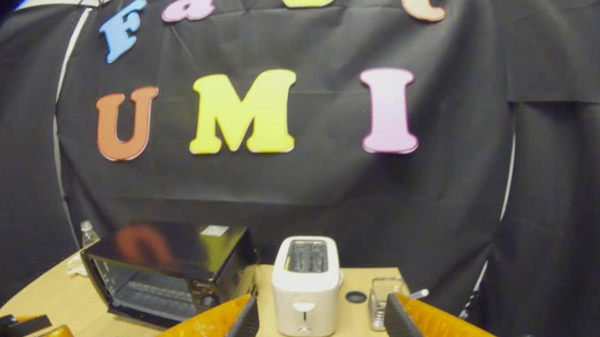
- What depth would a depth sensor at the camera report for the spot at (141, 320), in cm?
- The spot at (141, 320) sits about 36.4 cm away.
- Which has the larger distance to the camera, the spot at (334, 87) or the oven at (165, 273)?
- Probably the spot at (334, 87).
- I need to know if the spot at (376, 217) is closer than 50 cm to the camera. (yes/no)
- no
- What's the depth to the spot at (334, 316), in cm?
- Looks like 43.0 cm.
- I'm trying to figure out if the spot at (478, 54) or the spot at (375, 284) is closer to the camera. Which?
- Pretty sure it's the spot at (375, 284).
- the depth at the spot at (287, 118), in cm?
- About 81.1 cm from the camera.
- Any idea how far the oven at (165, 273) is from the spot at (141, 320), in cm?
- ~17.7 cm
